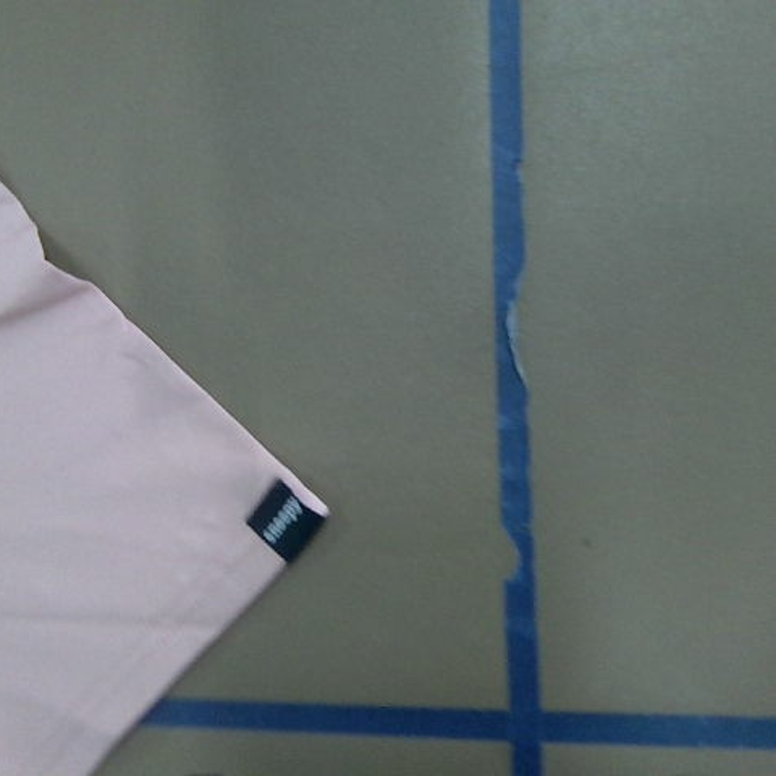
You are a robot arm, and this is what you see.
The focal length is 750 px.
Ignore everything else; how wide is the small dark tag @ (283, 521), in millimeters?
Best guess: 20 millimeters.
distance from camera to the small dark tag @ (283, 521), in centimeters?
It's roughly 24.7 centimeters from the lens.
